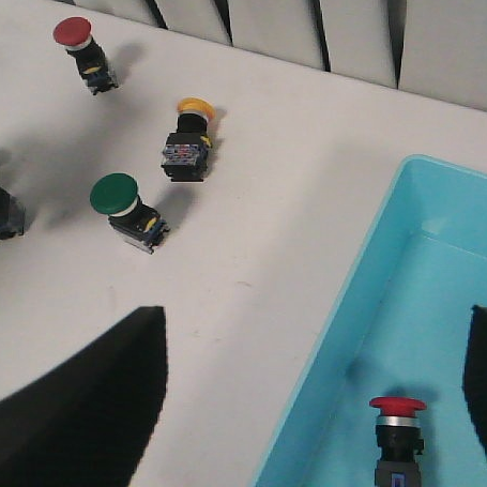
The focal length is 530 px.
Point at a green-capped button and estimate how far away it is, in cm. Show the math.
Position in the image: (113, 193)
Opposite edges: (91, 204), (136, 182)
Apparent span = sqrt((136 - 91)**2 + (204 - 182)**2) = 50 px
Physical span ~ 3.9 cm
Depth = focal length * physical span / apparent span = 530 * 3.9 / 50 = 41.3 cm
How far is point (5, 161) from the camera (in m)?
0.554
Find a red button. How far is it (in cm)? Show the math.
Position in the image: (74, 31)
Opposite edges: (54, 31), (90, 31)
Apparent span = 90 - 54 = 36 px
Physical span ~ 3.8 cm
Depth = focal length * physical span / apparent span = 530 * 3.8 / 36 = 55.9 cm
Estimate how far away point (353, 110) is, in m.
0.550
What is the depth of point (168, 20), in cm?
62.7
